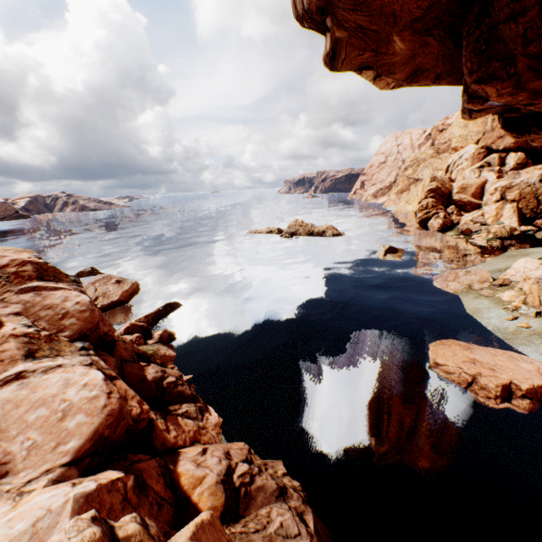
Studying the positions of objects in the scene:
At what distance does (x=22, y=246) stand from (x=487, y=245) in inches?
2912

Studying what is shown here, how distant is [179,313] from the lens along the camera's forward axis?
1942 centimetres

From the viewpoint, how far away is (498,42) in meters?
14.1

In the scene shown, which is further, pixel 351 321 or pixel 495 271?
pixel 495 271

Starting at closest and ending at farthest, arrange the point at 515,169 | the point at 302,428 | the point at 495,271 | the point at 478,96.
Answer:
the point at 302,428 → the point at 478,96 → the point at 495,271 → the point at 515,169

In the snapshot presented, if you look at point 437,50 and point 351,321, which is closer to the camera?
point 351,321

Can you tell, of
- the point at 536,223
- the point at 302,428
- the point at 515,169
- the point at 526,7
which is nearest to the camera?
the point at 302,428

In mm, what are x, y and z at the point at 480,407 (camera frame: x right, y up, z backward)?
(7952, -5189, -10281)

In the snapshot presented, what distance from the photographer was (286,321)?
57.2 feet

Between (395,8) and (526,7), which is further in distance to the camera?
(395,8)

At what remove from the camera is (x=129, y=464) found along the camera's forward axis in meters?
5.54

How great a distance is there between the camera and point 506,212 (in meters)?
36.9

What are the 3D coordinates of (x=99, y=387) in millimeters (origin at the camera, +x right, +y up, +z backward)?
(-3649, -2477, -5766)

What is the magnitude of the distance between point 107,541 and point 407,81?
29.2 metres

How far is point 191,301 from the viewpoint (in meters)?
21.5

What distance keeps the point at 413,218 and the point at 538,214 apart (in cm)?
2266

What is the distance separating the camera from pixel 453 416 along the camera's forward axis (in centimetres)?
998

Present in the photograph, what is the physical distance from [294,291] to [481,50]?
18.5 metres

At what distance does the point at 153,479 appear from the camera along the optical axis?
566cm

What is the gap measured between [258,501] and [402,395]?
286 inches

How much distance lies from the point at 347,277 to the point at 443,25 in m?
18.3

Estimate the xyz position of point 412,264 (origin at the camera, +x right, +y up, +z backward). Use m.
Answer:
(14.29, 0.64, -27.30)

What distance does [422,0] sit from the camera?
631 inches
